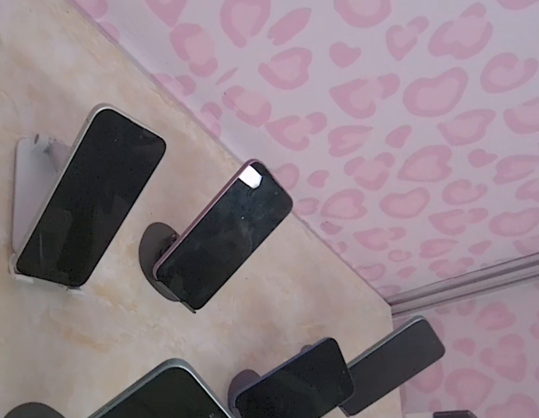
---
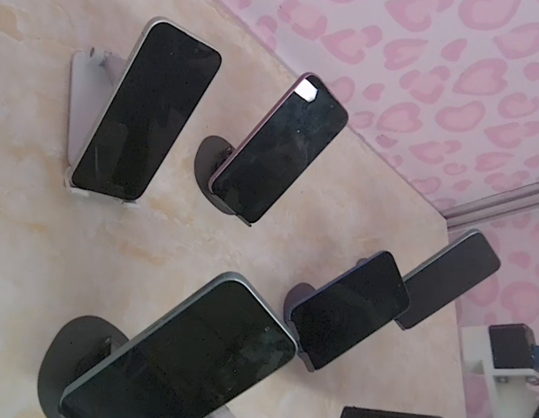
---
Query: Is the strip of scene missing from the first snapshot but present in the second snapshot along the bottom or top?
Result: bottom
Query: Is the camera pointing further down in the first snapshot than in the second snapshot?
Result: no
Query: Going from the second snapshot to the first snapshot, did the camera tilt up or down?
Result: up
